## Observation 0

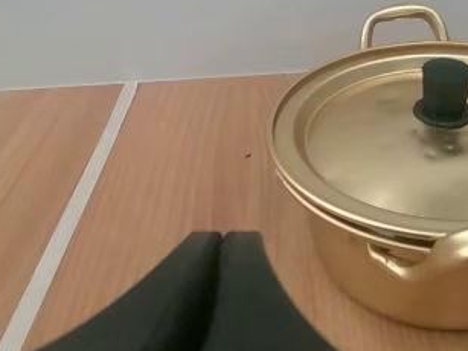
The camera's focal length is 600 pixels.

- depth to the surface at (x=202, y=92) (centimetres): 48.1
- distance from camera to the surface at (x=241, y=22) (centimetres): 46.9
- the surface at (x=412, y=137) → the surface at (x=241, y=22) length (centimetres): 24.4
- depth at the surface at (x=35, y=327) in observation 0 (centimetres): 30.6
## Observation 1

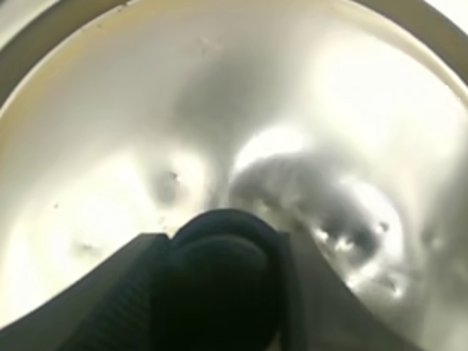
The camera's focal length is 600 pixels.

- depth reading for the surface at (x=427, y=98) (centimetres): 13.8
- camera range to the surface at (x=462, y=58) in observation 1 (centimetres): 13.4
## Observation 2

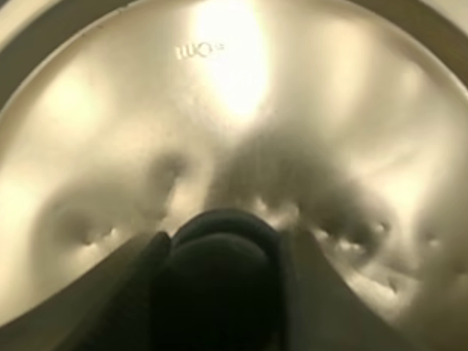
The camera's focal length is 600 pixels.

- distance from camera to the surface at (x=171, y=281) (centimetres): 11.9
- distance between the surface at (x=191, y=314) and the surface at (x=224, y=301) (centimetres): 0.7
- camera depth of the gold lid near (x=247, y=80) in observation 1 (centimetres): 14.5
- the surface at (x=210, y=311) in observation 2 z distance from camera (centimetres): 11.9
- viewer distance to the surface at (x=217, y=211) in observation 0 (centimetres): 35.9
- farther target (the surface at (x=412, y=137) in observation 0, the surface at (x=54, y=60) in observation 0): surface at (x=54, y=60) in observation 0
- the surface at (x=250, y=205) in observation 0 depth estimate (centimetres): 36.1
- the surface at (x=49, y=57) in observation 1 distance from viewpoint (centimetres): 15.1
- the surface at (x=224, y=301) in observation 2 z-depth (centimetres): 11.8
